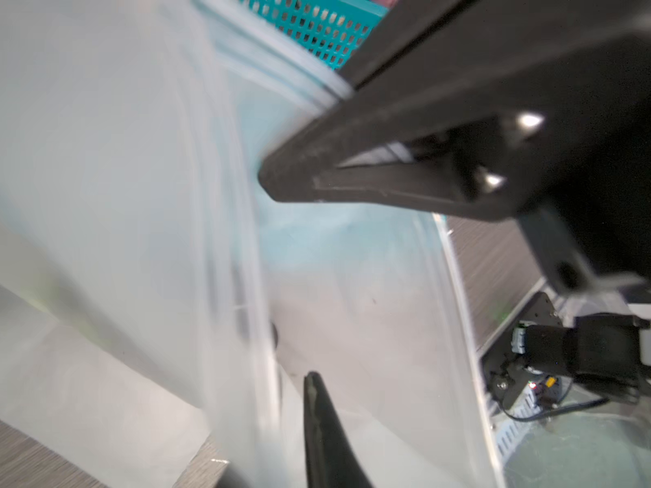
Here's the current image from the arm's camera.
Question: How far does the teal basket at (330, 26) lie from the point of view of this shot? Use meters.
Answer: Approx. 0.308 metres

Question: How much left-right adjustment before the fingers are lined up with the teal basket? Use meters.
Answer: 0.048 metres to the right

